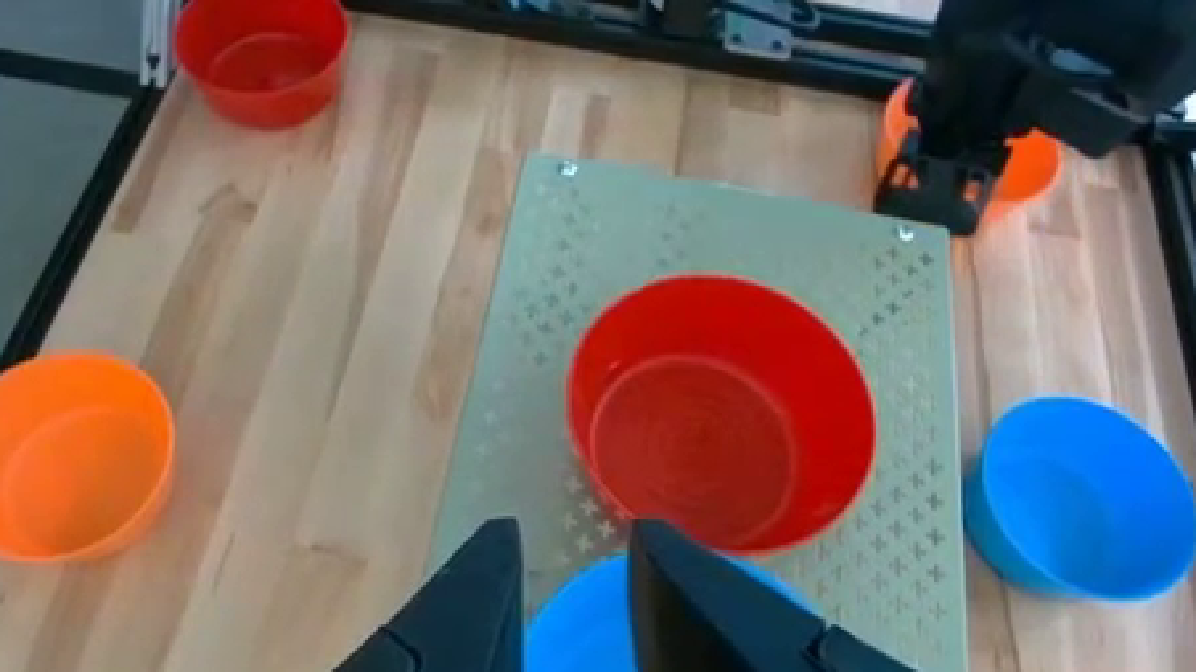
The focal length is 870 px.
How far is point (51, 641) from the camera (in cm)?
45.1
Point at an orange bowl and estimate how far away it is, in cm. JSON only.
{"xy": [59, 440], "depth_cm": 49.4}
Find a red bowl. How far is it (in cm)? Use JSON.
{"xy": [260, 27], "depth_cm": 62.7}
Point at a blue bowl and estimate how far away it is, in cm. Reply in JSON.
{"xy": [1083, 527], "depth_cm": 50.6}
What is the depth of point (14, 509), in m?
0.475
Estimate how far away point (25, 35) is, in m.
1.729
